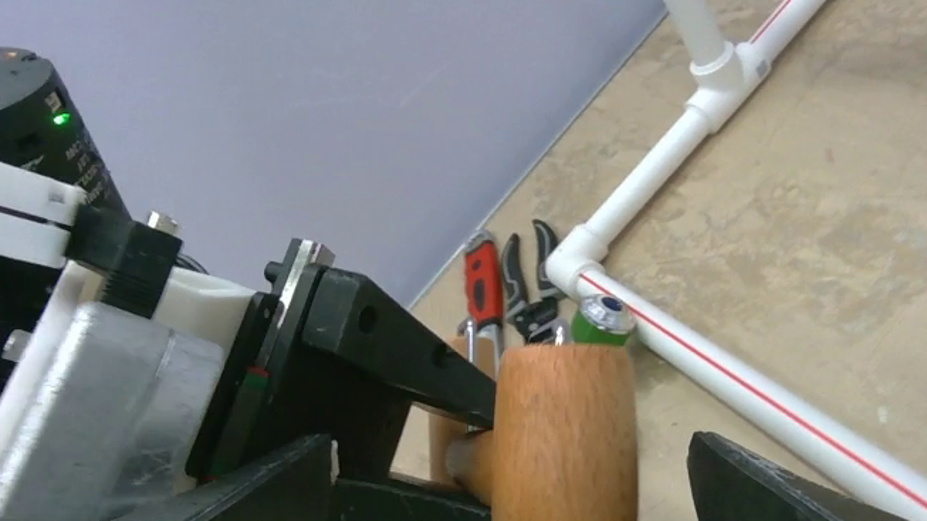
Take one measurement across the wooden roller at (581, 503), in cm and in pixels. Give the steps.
Real span ≈ 2.9 cm
Edge pixels: (489, 503), (636, 503)
Span in the image = 636 - 489 = 147 px
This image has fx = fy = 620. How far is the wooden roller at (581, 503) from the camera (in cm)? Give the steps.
Depth = focal length · real span / span in the image = 620 · 2.9 / 147 = 12.2 cm
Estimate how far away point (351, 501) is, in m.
0.167
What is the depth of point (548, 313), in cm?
49.9
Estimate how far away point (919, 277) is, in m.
0.335
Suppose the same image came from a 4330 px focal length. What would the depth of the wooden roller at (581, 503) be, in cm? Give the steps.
Depth = focal length · real span / span in the image = 4330 · 2.9 / 147 = 85.4 cm
